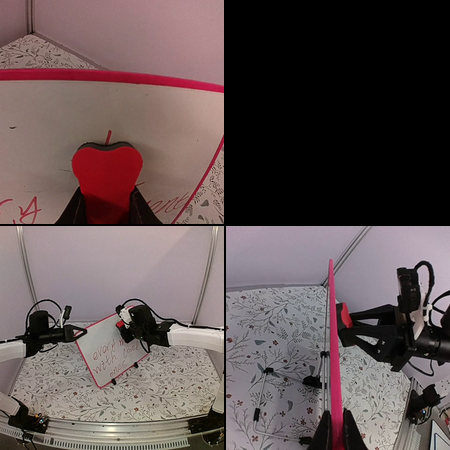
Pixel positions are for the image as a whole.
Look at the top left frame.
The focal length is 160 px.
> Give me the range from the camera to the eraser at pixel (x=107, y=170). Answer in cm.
The depth is 8.0 cm.
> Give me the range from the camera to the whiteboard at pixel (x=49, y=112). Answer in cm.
The depth is 8.2 cm.
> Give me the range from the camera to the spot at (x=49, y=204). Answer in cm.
The depth is 11.1 cm.
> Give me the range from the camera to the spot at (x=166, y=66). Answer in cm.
The depth is 41.7 cm.
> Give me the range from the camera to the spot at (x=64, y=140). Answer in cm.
The depth is 9.0 cm.
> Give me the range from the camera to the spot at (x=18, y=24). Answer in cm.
The depth is 52.9 cm.
